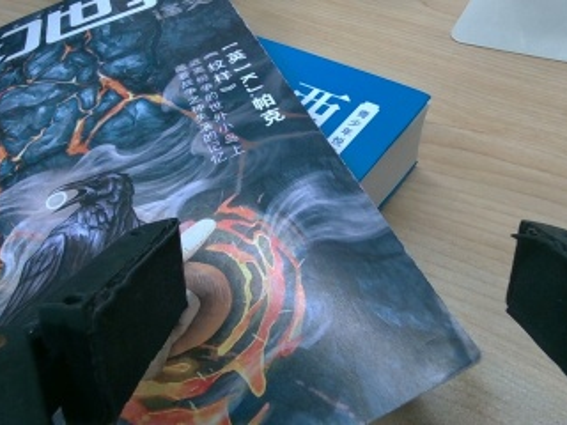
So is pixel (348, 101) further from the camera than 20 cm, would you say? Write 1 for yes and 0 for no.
0
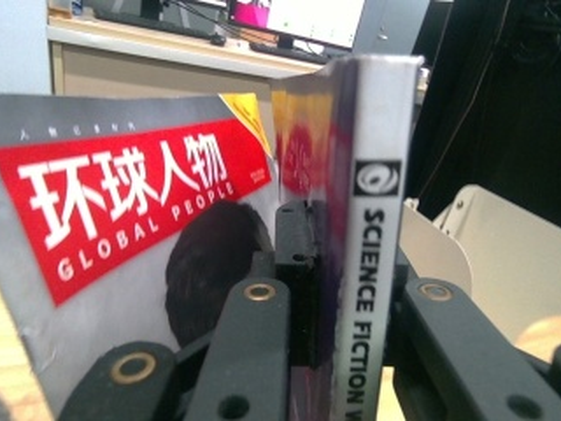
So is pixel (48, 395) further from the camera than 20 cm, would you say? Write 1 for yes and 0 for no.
0
